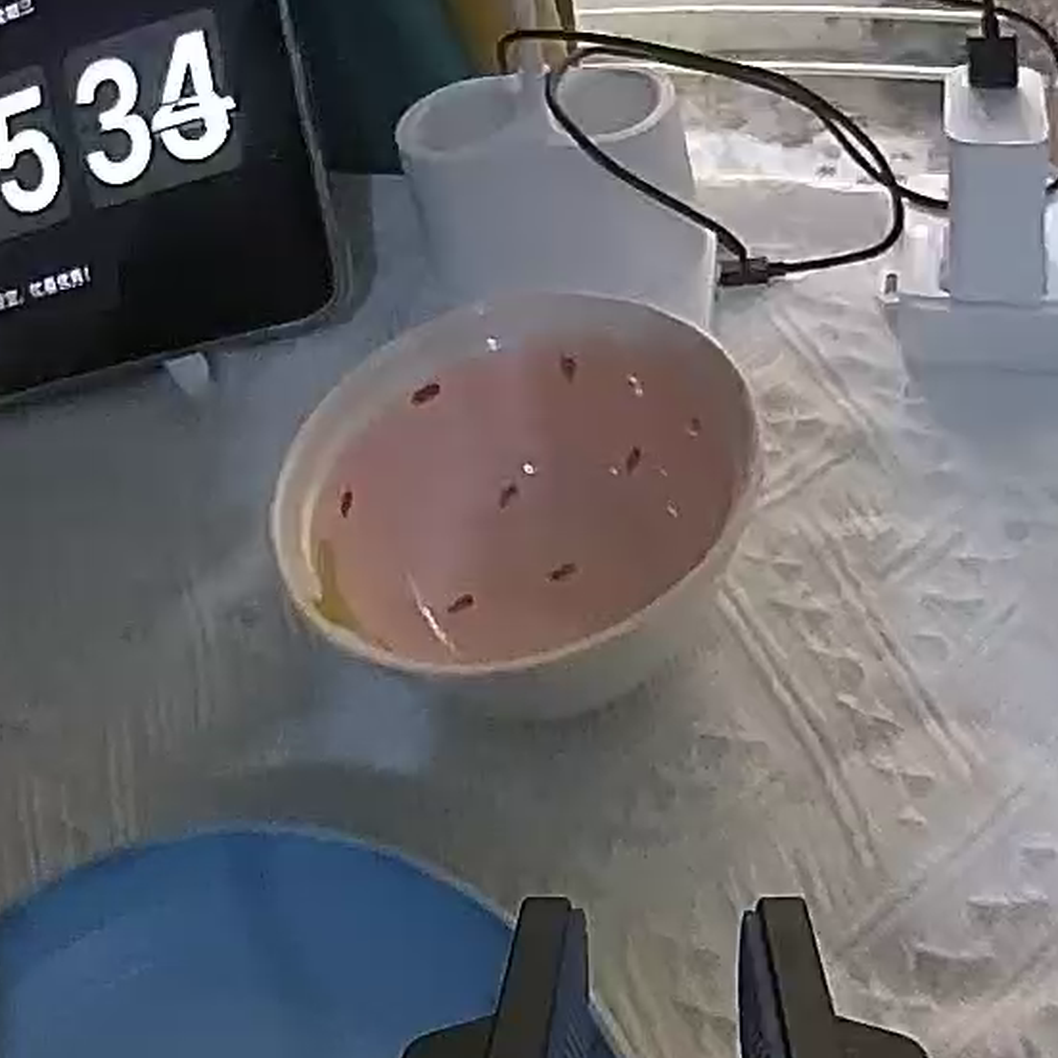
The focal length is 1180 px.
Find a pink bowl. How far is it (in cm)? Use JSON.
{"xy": [508, 514], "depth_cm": 32.8}
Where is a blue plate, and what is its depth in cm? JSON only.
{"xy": [179, 1014], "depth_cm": 24.6}
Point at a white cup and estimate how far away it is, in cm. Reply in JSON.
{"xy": [520, 211], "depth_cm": 34.4}
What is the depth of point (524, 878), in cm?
27.1
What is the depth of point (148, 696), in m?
0.317
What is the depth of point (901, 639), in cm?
29.4
